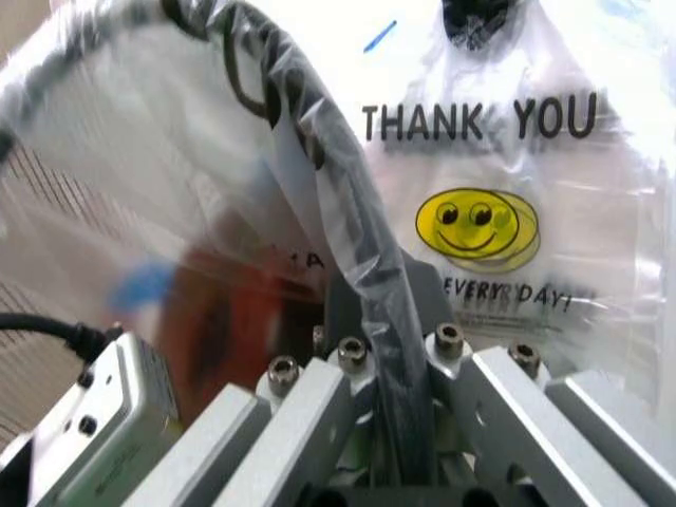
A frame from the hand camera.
Q1. Point [506, 220] further away than point [69, 424]?
A1. Yes

Q2. I'm trying to tell which is farther from the camera, point [468, 323] or point [620, 147].
A2. Point [468, 323]

Q3. Point [385, 99]: more than 0.3 meters from the lens or not?
A3. Yes

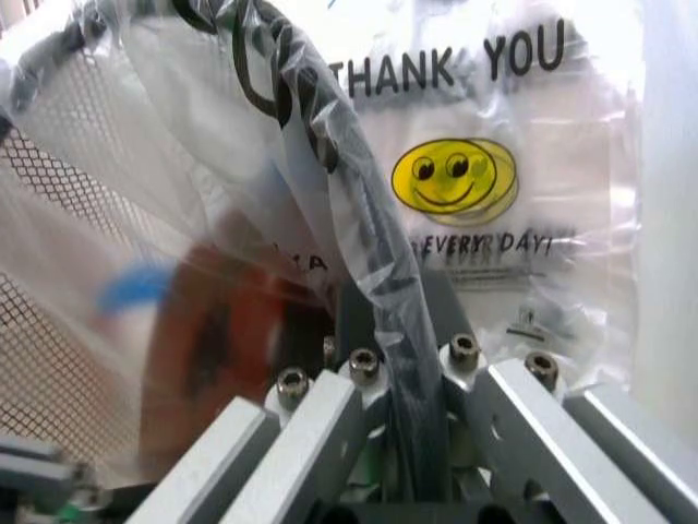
Q4. Point [579, 319]: more than 0.6 meters from the lens or not?
A4. No

